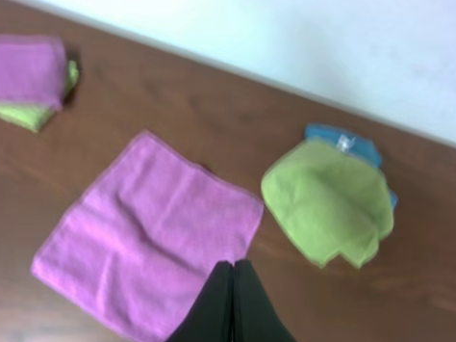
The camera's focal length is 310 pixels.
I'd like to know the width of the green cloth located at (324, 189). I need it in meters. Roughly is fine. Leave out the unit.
0.23

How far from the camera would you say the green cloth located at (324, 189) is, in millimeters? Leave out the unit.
557

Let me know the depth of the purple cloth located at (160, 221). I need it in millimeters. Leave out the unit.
530

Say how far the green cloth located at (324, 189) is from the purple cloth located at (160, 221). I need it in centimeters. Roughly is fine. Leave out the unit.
29

